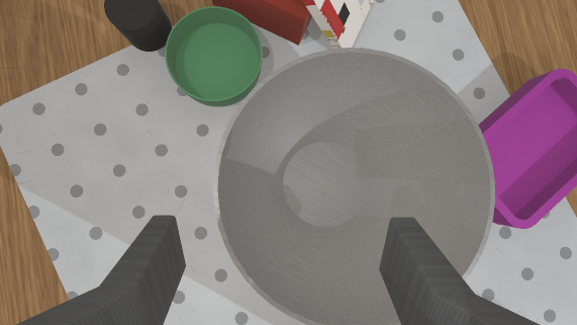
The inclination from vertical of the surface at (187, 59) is 90°.
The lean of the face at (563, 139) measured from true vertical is 90°.
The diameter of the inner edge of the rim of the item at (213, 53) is 6cm.
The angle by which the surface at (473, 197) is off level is 78°.
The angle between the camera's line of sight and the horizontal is 83°.
